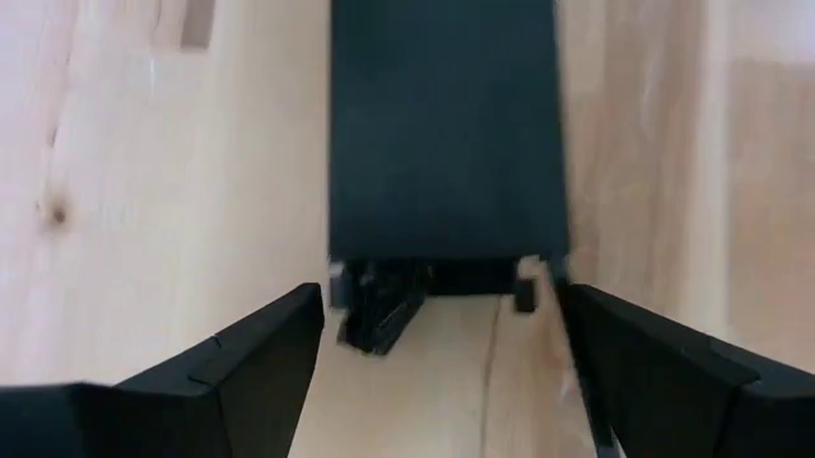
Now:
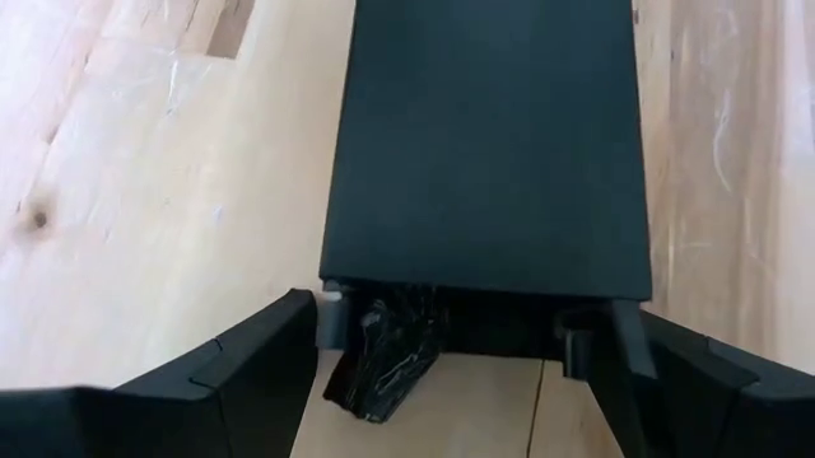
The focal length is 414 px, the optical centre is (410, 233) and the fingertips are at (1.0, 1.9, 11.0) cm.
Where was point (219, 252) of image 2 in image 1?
[224, 230]
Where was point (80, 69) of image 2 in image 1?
[64, 67]
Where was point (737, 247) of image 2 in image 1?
[657, 190]
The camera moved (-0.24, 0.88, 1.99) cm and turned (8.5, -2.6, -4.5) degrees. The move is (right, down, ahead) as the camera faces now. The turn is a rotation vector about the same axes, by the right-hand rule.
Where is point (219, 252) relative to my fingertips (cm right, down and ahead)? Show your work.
Match in image 1: (224, 230)
Lens distortion: small
Without the rotation = (224, 230) rotated by (-8.5, 2.6, 4.5) degrees = (243, 277)
Parallax in y = 277 - 252 = 25 px
Pixels from centre = 277 - 233 = 44 px
Depth = (focal length * move down - pixels from centre * move ahead) / parallax = (414 * 0.88 - 44 * 1.99) / 25 = (364.32 - 87.56) / 25 = 276.76 / 25 = 11.1 cm
Right of the camera = (x - centre x) * depth / focal length = (219 - 410) * 11.1 / 414 = -5.1 cm
Down from the camera = (y - centre y) * depth / focal length = (252 - 233) * 11.1 / 414 = 0.5 cm
From the fingertips = (right, down, depth) - fingertips = (-5.1, 0.5, 11.1) - (1.0, 1.9, 11.0) = (-6.1, -1.4, 0.1) cm
Between the fingers? no
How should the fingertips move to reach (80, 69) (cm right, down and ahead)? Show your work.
Match in image 1: (64, 67)
Lens distortion: small
Without the rotation = (64, 67) rotated by (-8.5, 2.6, 4.5) degrees = (121, 116)
Parallax in y = 116 - 69 = 47 px
Pixels from centre = 116 - 233 = -117 px
Depth = (focal length * move down - pixels from centre * move ahead) / parallax = (414 * 0.88 - (-117) * 1.99) / 47 = (364.32 - (-232.83)) / 47 = 597.15 / 47 = 12.7 cm
Right of the camera ≈ -10.3 cm
Down from the camera ≈ -5.1 cm
From the fingertips = (right, down, depth) - fingertips = (-10.3, -5.1, 12.7) - (1.0, 1.9, 11.0) = (-11.3, -7.0, 1.7) cm
Between the fingers? no
